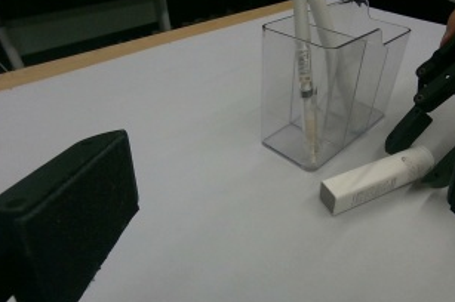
Query: How broad is the tube? Use cm. Digits only.
Result: 2.5
Query: need distance the white toothbrush at (306, 59) to the holder at (334, 82)
Use cm. Digits only.
Result: 2.4
